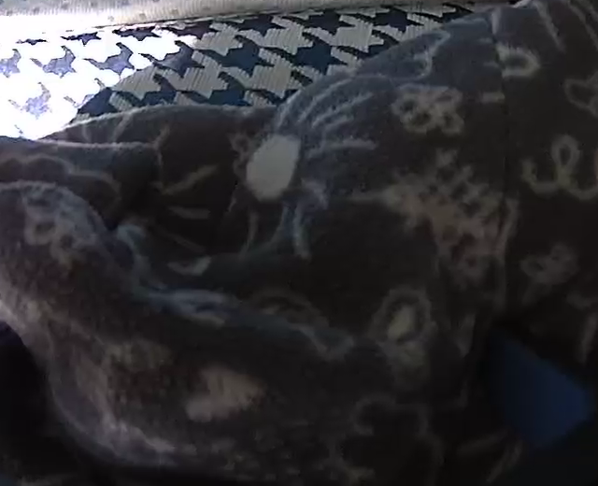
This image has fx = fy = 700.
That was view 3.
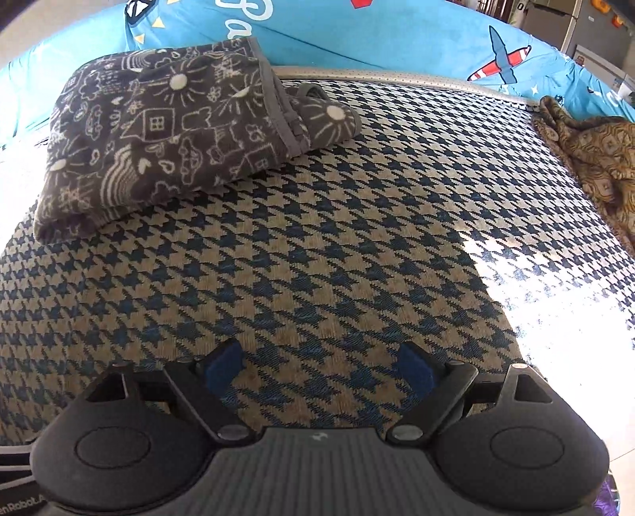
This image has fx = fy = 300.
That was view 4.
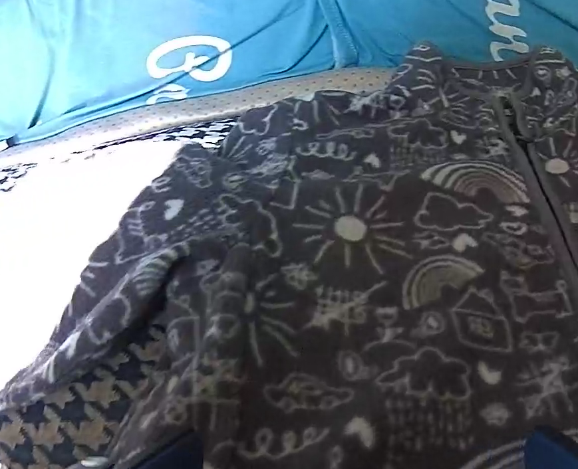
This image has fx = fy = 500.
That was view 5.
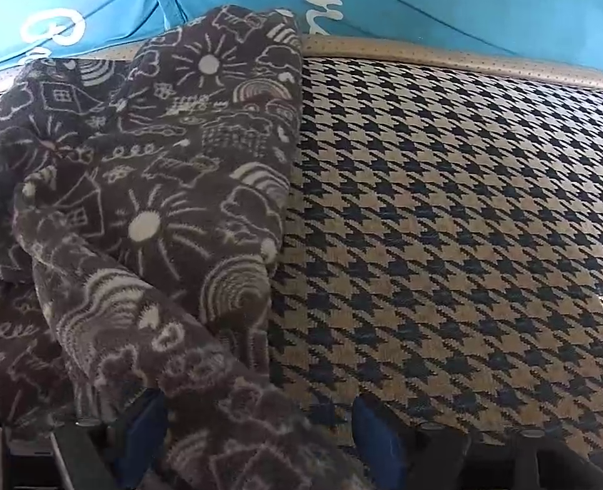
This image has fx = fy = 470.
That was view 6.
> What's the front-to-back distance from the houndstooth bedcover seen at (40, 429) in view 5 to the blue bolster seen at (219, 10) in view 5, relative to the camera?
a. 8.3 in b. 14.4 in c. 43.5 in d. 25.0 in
a
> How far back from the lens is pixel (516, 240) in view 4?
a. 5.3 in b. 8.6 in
b
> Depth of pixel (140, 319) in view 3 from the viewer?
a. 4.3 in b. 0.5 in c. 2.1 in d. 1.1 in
a
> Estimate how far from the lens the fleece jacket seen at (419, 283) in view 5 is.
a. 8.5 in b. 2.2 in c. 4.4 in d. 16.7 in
a
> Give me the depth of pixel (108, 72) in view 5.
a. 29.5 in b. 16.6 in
b
